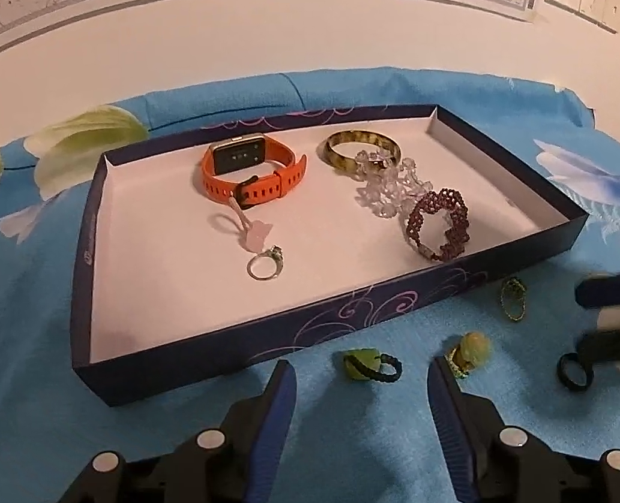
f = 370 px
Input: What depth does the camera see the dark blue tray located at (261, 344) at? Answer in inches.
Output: 6 inches.
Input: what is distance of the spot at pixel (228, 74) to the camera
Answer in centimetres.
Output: 32 centimetres.
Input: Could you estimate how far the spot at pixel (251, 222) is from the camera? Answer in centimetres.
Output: 22 centimetres.
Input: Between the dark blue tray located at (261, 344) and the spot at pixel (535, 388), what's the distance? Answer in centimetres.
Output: 13 centimetres.
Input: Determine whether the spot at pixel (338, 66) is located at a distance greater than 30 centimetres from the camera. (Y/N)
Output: Y.
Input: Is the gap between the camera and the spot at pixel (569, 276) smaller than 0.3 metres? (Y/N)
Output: Y.
